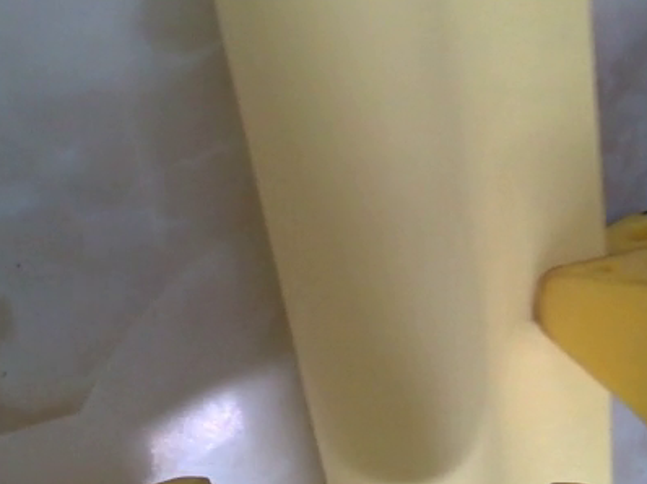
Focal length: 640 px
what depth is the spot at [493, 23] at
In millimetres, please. 123 millimetres
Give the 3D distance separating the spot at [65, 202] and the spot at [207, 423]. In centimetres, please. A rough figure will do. 4 centimetres
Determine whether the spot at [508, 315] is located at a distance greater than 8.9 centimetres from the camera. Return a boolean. True
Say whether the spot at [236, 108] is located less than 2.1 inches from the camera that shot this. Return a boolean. False
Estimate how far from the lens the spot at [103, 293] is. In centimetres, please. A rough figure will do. 9 centimetres
